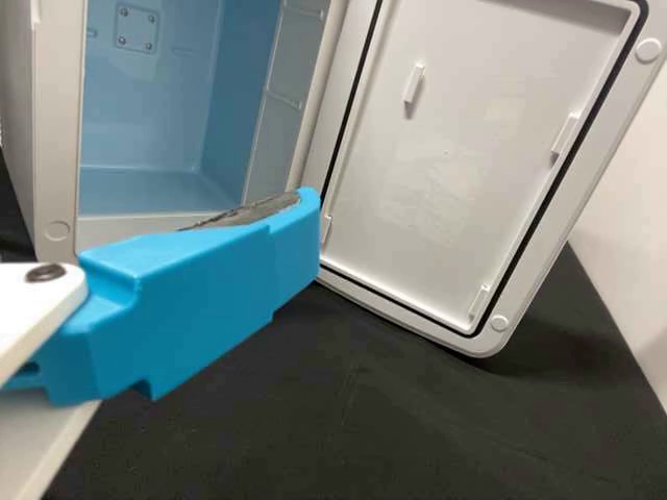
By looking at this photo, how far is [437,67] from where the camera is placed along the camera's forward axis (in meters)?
0.416

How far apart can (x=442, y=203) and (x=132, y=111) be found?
403 mm

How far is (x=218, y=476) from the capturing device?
30.8 cm

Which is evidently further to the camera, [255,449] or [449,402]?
[449,402]

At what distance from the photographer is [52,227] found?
38.9 centimetres

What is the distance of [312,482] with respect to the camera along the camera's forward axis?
0.320 metres

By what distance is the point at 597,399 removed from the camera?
18.74 inches

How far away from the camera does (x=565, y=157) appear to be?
1.261 feet

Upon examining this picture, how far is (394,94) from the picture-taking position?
0.440 meters

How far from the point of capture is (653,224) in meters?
0.754

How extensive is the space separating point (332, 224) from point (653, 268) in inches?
20.85

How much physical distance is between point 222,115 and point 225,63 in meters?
0.064

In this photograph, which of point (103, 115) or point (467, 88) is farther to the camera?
point (103, 115)

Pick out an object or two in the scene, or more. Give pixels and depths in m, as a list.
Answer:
- incubator (57, 125): 0.350 m
- worktop (365, 427): 0.374 m

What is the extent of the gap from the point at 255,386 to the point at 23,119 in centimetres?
29.1

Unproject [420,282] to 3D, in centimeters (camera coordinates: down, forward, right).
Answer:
(3.4, 48.4, 9.7)

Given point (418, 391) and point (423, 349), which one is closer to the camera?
point (418, 391)

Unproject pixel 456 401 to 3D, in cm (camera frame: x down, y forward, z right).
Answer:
(14.0, 42.4, 11.8)
